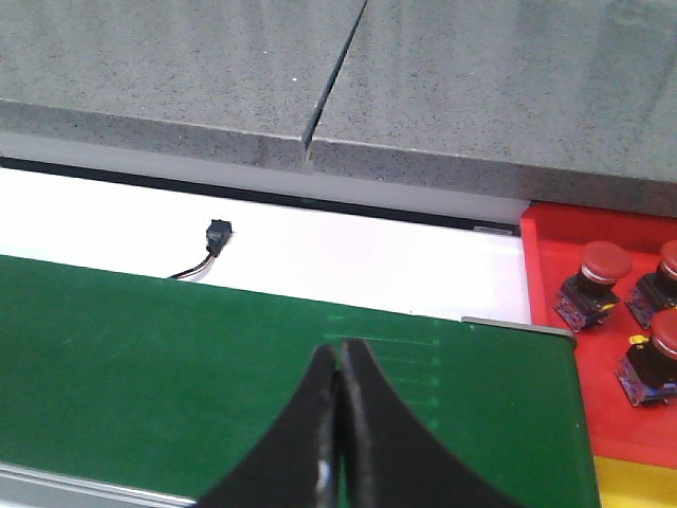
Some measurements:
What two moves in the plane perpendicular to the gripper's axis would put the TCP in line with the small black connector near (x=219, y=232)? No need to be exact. Left: 12 cm, down: 10 cm
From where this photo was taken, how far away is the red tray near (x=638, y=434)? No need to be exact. 38 cm
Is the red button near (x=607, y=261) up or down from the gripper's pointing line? Down
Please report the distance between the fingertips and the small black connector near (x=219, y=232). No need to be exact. 42 cm
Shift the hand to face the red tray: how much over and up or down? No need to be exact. Right: 22 cm, down: 20 cm
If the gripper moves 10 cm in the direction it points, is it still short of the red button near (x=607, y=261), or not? Yes
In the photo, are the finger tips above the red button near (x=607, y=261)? No
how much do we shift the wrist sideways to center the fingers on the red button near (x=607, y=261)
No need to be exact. Right: 20 cm
